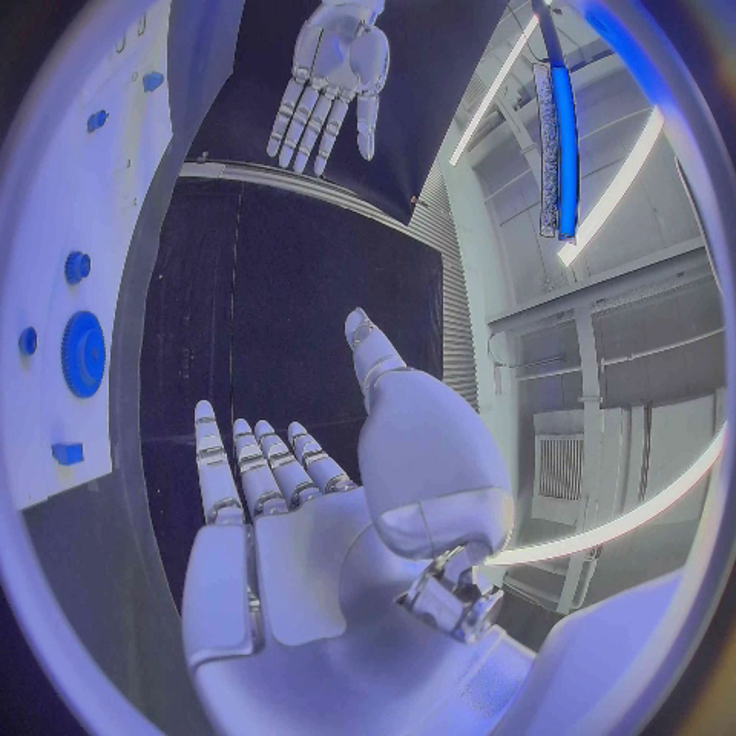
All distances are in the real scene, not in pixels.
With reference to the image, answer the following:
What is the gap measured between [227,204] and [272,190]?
19.8cm

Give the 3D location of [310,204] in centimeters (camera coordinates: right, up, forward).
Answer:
(-22.5, 58.9, 81.3)

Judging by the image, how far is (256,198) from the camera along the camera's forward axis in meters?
0.69

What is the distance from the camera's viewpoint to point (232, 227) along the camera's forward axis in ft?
2.13

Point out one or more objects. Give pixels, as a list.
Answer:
- gear (85, 353)

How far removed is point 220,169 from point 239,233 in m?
0.27

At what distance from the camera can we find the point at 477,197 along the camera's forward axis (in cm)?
194.8

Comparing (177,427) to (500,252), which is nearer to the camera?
(177,427)

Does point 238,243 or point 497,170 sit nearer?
point 238,243

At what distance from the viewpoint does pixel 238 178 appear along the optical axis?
2.036ft

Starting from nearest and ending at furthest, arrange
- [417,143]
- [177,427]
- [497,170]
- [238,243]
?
[177,427] → [238,243] → [417,143] → [497,170]

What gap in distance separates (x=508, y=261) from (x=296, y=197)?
8.240 feet

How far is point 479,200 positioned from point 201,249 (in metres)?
2.76

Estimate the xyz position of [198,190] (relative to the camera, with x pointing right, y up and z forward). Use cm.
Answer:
(-61.8, 54.0, 53.5)

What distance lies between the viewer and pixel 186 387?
580 mm

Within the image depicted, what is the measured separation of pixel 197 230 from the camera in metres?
0.57

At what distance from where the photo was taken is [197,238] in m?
0.58

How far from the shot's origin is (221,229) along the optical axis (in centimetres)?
62.8
